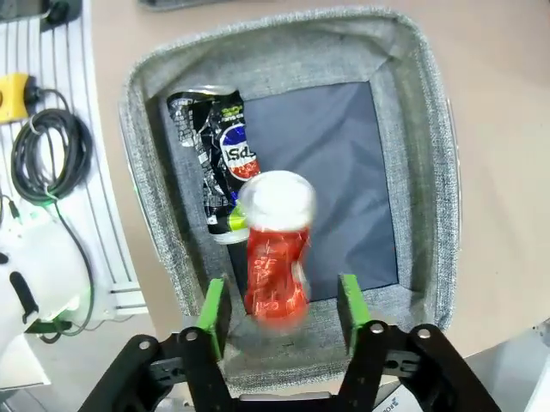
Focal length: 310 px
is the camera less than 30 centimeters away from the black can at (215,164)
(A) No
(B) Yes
B
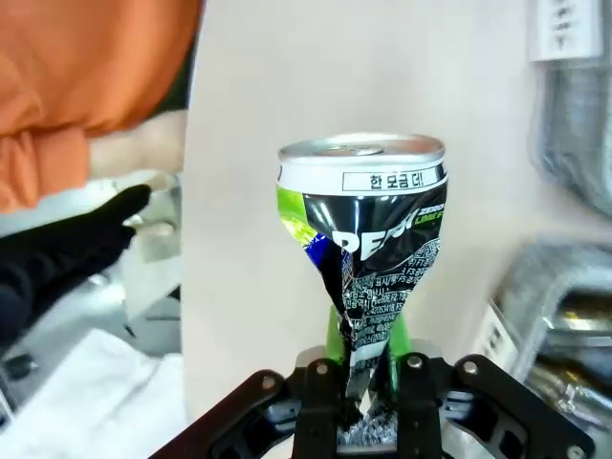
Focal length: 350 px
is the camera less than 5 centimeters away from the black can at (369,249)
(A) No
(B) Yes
A
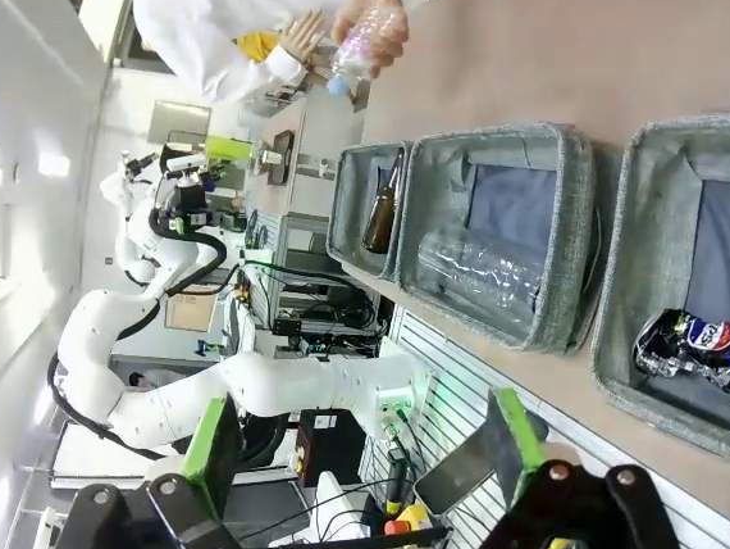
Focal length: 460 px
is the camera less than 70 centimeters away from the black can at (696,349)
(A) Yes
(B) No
A
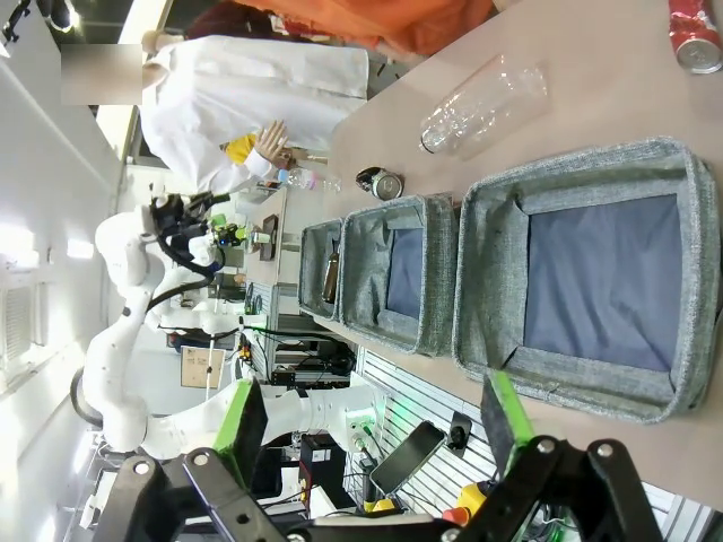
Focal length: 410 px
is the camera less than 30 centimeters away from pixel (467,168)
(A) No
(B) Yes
A
